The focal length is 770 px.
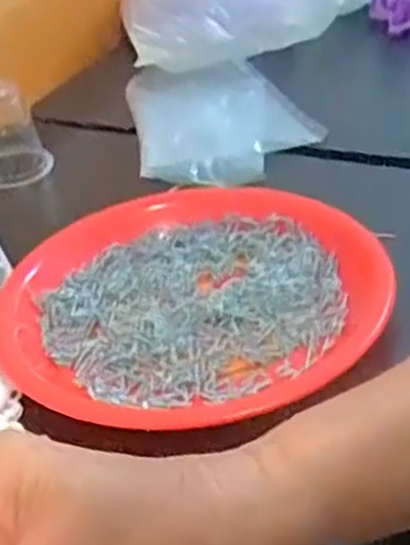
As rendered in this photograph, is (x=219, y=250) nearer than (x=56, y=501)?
No

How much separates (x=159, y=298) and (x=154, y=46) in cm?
34.3

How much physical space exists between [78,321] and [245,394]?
0.126 metres

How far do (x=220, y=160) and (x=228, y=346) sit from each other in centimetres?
22.4

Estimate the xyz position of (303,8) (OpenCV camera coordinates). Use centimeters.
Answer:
(10.3, -26.0, 83.7)

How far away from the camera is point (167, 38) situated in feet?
2.475

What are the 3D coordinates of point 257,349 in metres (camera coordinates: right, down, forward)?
(0.030, 0.044, 0.442)

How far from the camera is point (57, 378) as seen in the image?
0.436m

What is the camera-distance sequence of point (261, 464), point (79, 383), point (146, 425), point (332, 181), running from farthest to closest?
point (332, 181) → point (79, 383) → point (146, 425) → point (261, 464)

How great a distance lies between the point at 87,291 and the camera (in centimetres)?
50.6

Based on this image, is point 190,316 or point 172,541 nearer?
point 172,541

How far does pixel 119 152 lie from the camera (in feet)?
2.466

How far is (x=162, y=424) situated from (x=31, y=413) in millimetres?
82

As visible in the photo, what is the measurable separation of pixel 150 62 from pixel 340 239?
32.7 cm

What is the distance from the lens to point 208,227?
0.546 metres

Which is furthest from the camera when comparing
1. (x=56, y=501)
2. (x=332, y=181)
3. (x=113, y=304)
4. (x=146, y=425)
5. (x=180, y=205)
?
(x=332, y=181)

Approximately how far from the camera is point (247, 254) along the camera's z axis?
52.7 cm

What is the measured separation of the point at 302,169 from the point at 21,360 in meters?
0.302

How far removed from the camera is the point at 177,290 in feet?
1.627

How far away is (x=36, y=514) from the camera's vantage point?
216 mm

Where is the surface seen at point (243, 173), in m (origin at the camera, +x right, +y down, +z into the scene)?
(0.031, -0.073, 0.620)

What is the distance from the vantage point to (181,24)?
2.477ft

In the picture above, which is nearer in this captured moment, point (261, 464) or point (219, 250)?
point (261, 464)
